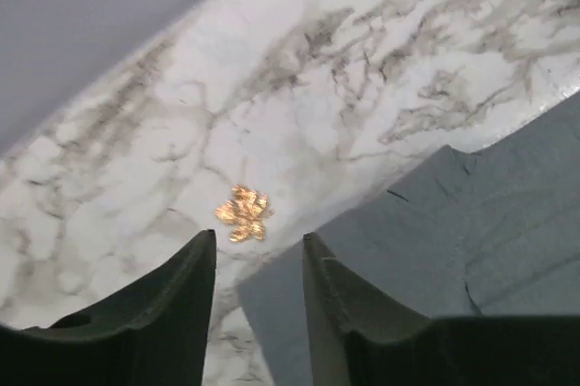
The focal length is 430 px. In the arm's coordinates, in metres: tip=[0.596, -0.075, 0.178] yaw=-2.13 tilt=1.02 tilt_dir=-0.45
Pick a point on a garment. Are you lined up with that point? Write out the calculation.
Garment: at (507, 228)
Where the gripper would land if lowered straight down: (308, 244)
Offset right in the picture ≈ 0.128 m
Offset up in the picture ≈ 0.009 m
Picture right, in the arm's axes = (cos(yaw), sin(yaw)) = (cos(-2.13), sin(-2.13)) = (-0.531, -0.848)
Picture up, in the arm's axes = (-sin(yaw), cos(yaw)) = (0.848, -0.531)
Move = offset right · picture right + offset up · picture up = 0.128 · (-0.531, -0.848) + 0.009 · (0.848, -0.531) = (-0.060, -0.113) m
New position = tip + move = (0.596, -0.075) + (-0.060, -0.113) = (0.536, -0.188) m
Distance to move = √((-0.060)² + (-0.113)²) = 0.128 m
Lined up (within 0.02 m)? 0.128 ≥ 0.02, so no
